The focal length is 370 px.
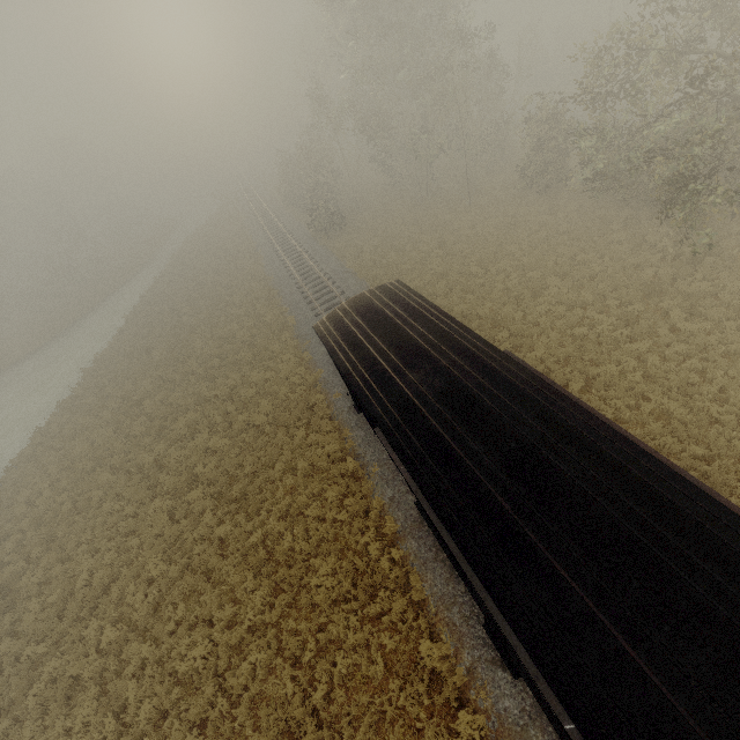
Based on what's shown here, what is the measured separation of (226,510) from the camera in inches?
592

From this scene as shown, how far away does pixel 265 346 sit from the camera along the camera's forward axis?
77.1ft

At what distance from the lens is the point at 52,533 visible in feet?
57.6

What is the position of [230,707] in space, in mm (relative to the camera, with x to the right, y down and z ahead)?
(-3866, 9351, 10266)

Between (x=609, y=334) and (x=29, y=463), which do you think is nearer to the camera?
(x=609, y=334)

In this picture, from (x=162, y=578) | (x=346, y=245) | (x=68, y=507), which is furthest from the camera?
(x=346, y=245)

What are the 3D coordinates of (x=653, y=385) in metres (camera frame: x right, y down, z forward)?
(9.73, 0.53, 12.68)

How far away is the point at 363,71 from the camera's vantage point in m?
26.4

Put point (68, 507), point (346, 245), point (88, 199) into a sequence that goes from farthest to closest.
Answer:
point (88, 199) → point (346, 245) → point (68, 507)

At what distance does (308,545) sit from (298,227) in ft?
110

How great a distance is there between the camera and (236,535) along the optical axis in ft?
46.1

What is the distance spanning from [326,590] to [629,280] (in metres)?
17.9

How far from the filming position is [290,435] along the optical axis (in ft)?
55.5

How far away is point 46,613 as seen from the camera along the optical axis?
14.0 m

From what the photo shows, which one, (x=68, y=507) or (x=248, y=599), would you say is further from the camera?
(x=68, y=507)

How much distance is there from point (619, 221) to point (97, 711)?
29761mm

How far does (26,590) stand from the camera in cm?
1542

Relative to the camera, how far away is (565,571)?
5121mm

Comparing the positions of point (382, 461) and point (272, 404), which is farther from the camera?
point (272, 404)

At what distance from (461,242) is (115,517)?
24307mm
